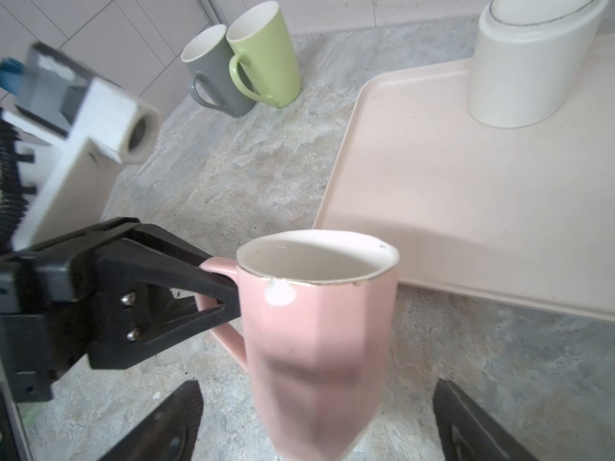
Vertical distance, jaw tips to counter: 5 in
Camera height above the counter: 9 in
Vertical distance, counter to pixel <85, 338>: 5 in
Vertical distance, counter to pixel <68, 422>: 0 in
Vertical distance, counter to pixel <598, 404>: 0 in
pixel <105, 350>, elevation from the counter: 5 in
